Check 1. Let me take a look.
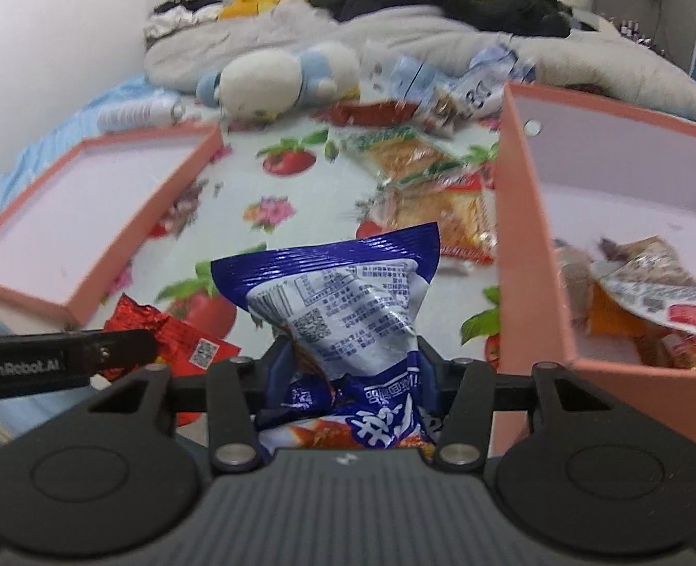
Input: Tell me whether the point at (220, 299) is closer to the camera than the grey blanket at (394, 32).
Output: Yes
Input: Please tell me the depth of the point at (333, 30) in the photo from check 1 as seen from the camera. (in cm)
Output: 67.0 cm
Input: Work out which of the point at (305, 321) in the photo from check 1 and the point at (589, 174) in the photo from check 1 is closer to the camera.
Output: The point at (305, 321) in the photo from check 1
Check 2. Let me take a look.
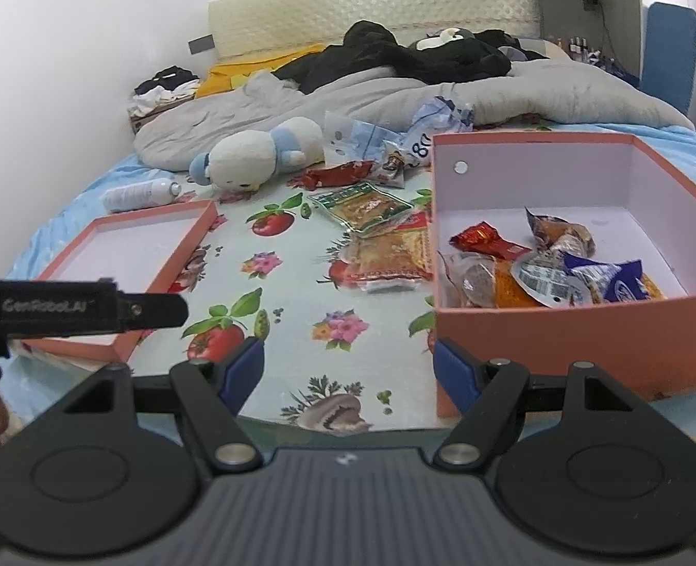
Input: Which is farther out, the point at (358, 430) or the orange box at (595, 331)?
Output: The point at (358, 430)
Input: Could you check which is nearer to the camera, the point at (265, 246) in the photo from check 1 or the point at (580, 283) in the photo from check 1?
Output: The point at (580, 283) in the photo from check 1
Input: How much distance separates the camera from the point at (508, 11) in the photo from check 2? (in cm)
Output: 151.4 cm
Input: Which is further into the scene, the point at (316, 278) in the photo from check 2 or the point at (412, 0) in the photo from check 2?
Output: The point at (412, 0) in the photo from check 2
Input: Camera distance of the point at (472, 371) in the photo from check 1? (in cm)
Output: 8.9 cm
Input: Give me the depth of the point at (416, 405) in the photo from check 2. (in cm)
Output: 30.5 cm
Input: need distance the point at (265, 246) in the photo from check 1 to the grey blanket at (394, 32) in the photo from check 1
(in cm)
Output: 52.7 cm
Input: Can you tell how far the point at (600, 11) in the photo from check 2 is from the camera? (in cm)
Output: 135.7 cm
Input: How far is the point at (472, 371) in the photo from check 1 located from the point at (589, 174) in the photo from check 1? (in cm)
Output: 40.4 cm
